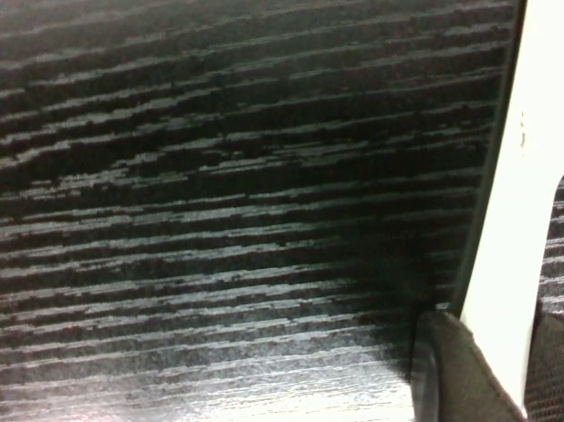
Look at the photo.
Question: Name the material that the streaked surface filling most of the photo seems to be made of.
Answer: It seems to be made of wood, or a laminate imitating wood grain.

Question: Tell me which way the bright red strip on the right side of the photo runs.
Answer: The strip on the right is white or cream rather than red, and it runs steeply from top to bottom with a slight slant.

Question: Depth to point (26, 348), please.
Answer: The picture puts point (26, 348) at a depth of 0.125 metres.

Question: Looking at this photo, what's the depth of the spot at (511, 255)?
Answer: The camera is separated from the spot at (511, 255) by 0.125 metres.

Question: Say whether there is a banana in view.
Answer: No, there is no banana in view.

